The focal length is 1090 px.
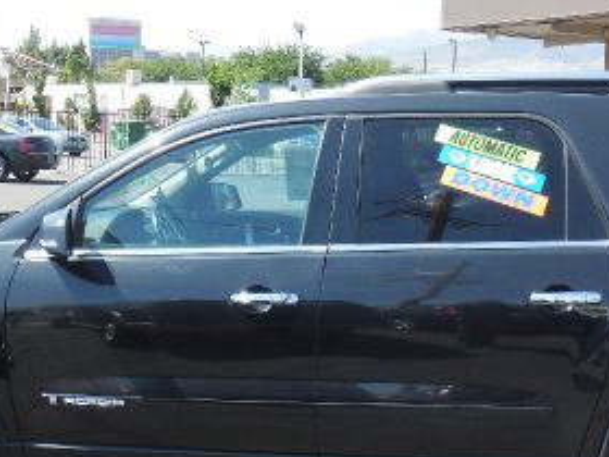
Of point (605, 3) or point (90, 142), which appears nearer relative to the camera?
point (605, 3)

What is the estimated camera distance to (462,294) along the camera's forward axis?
12.3 ft

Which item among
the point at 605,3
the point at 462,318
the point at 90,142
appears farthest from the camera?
the point at 90,142

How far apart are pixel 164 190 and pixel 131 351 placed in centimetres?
62

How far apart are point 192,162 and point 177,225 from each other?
249 millimetres

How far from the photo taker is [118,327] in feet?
13.1

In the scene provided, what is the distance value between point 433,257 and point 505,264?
251 mm

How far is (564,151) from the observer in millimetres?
3855

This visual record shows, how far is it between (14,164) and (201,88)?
159ft

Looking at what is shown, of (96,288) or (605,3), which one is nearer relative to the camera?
(96,288)

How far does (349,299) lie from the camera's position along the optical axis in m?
3.82

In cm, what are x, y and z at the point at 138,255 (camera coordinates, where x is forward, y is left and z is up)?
(405, 61, -10)

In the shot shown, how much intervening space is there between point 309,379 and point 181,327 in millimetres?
500

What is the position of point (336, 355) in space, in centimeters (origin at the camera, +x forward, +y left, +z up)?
(383, -11, -45)

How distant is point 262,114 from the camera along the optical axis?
4.15m

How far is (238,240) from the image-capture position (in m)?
4.05

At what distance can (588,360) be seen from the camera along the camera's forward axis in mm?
3655

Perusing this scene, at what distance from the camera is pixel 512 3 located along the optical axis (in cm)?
1767

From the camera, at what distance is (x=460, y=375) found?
12.3 ft

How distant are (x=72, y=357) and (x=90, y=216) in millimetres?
533

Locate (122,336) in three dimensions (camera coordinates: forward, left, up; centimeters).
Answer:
(400, 65, -39)

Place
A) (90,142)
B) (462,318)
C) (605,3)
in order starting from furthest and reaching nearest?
(90,142), (605,3), (462,318)

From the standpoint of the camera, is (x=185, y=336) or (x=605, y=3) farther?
(x=605, y=3)
